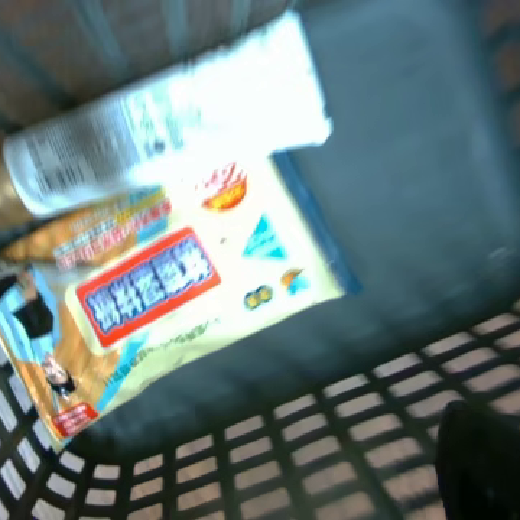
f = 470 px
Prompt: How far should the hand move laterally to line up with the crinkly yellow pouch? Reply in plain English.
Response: It comes to 0.020 m to the left.

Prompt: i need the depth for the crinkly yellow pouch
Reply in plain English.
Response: 0.290 m from the camera.

